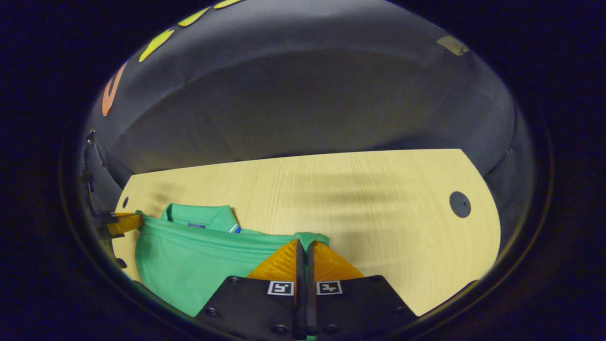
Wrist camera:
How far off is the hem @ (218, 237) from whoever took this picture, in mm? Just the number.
151
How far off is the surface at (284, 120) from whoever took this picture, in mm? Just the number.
199
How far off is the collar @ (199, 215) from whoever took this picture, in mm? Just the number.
180
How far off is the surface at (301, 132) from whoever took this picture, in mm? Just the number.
219
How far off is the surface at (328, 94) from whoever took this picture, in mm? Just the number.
164
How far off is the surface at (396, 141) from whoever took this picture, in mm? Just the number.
229
